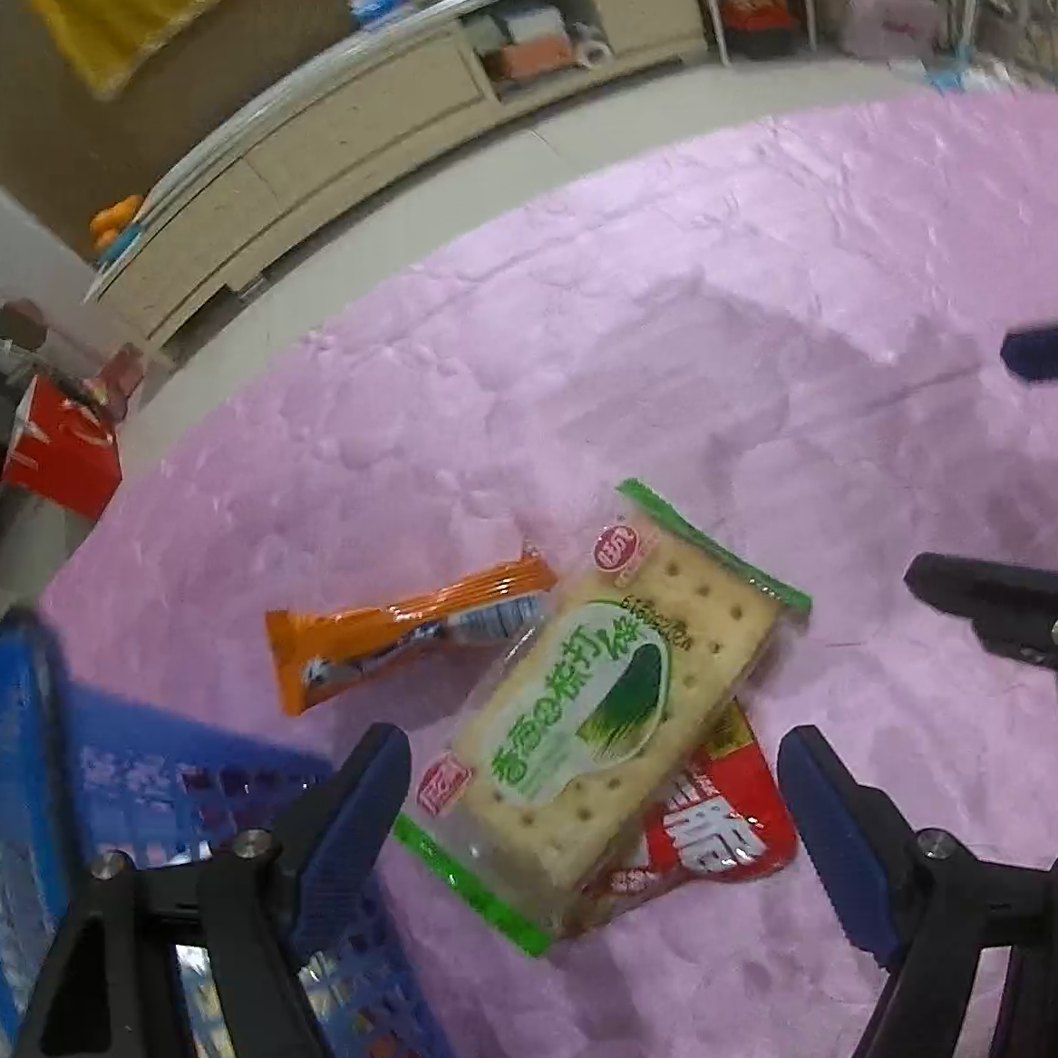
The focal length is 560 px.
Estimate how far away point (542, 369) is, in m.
0.20
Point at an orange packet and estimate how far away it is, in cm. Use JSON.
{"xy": [327, 655], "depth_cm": 15.8}
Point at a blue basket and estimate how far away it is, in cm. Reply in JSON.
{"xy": [151, 773], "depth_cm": 9.7}
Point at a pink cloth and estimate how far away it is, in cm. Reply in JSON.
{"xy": [761, 319], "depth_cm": 18.4}
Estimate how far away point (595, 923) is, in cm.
14.1
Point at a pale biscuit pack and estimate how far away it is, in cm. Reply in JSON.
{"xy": [599, 704], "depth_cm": 14.3}
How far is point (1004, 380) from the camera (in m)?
0.15
